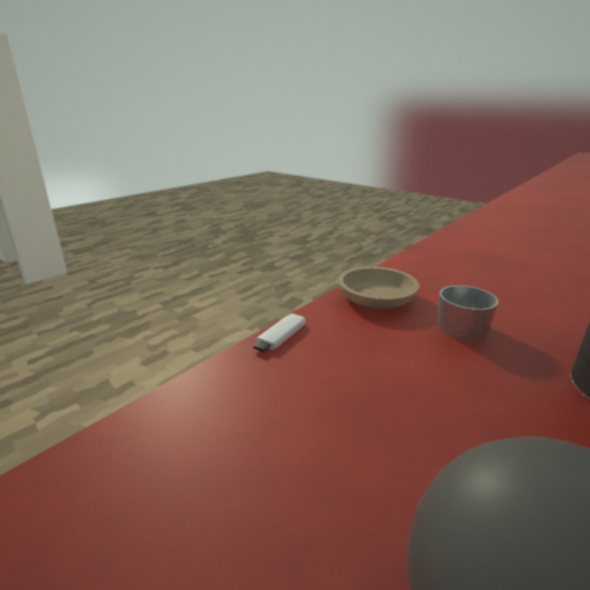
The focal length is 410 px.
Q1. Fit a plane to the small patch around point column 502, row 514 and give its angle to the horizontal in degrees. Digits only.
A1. 37

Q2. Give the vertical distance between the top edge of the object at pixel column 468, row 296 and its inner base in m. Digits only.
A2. 0.020

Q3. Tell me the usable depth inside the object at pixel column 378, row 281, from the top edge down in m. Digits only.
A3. 0.010

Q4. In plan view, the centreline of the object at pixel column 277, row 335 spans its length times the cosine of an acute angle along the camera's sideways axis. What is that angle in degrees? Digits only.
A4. 58

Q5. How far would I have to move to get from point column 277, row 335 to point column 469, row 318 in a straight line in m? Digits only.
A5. 0.118

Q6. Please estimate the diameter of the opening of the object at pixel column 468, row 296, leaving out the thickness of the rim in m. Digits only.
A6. 0.033

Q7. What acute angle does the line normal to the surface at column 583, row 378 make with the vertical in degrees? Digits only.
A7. 90

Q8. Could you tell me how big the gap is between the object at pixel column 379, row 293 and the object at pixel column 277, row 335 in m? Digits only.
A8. 0.041

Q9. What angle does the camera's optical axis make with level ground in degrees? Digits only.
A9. 26

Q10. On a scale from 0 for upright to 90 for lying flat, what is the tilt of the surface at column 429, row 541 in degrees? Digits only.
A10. 25

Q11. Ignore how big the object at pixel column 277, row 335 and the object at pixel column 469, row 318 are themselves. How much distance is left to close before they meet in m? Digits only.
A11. 0.087

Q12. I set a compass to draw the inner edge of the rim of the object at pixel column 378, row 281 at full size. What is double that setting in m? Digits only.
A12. 0.052

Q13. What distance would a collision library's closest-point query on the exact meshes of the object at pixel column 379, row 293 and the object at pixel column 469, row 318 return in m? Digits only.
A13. 0.020

